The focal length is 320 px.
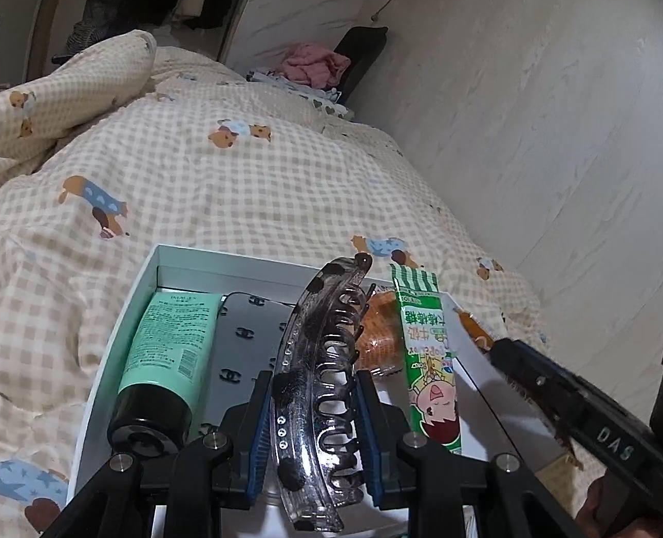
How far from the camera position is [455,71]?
2.910ft

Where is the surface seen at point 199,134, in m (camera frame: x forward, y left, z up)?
(0.323, 0.151, 0.161)

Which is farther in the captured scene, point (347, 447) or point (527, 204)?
point (527, 204)

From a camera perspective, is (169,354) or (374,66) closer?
(169,354)

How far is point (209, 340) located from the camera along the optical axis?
0.161 metres

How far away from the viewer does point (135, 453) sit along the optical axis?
8.7 centimetres

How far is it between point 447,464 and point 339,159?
0.382m

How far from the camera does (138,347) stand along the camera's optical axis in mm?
124

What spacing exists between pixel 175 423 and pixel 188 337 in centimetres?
6.0

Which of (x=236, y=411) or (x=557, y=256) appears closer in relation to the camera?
(x=236, y=411)

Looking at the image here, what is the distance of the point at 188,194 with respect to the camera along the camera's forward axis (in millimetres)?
289

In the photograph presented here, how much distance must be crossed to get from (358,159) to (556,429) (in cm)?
39.6

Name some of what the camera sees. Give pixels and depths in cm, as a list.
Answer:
- silver pouch (244,341): 18.6 cm
- orange packet (380,331): 19.5 cm
- beige checked duvet (219,182): 30.8 cm
- mint green tube (167,346): 13.2 cm
- shallow white box (141,290): 16.7 cm

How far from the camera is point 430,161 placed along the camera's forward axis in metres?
0.995

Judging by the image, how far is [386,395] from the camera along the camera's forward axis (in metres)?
0.194

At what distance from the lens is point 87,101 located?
345 mm

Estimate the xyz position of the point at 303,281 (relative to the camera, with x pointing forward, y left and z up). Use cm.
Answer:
(24.2, 2.2, -1.0)

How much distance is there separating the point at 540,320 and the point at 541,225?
0.757ft
